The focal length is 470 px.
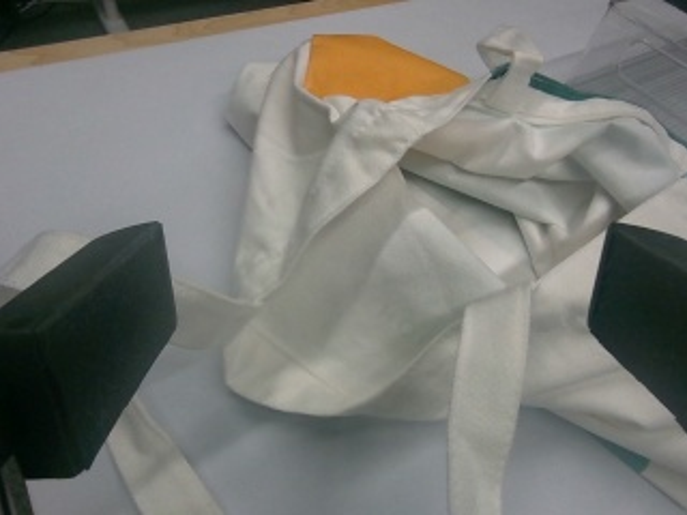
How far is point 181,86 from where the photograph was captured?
0.355 meters

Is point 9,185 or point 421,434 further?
point 9,185

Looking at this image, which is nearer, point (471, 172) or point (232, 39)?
point (471, 172)

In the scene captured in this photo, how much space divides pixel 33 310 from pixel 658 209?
0.247 m

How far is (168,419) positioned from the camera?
0.210 m

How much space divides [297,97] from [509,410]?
182 millimetres

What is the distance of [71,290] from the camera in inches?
2.59

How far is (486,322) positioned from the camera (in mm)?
170

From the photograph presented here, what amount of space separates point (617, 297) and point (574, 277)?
0.116 meters

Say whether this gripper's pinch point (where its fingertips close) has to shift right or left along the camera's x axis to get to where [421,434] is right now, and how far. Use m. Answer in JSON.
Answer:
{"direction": "right", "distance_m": 0.031}

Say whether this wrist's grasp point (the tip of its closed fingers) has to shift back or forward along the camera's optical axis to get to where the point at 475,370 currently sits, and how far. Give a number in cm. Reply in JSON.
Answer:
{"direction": "forward", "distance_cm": 5.1}

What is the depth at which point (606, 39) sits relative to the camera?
38.4cm

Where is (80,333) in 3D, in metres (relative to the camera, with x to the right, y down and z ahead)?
(-0.036, 0.011, 0.064)

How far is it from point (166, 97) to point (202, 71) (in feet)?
0.143

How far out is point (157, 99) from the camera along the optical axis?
0.342 m

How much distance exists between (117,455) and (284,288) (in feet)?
0.333

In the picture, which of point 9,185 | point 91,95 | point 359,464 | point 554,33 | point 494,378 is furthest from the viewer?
point 554,33

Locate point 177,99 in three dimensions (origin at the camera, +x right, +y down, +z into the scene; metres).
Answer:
(-0.123, -0.116, 0.345)

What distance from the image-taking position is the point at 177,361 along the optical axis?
0.226 m

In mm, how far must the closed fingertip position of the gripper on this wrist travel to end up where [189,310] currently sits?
89

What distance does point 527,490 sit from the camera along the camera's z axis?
8.35 inches

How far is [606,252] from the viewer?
8.8 centimetres

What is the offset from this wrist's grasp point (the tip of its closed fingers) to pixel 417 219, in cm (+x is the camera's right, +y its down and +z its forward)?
(2.9, -1.4, 11.7)

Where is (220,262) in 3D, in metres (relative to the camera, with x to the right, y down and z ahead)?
(-0.069, 0.003, 0.264)

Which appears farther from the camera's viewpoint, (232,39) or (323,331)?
(232,39)

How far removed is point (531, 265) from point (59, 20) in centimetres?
183.5

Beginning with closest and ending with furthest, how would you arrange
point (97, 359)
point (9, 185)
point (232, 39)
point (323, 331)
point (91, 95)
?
point (97, 359), point (323, 331), point (9, 185), point (91, 95), point (232, 39)
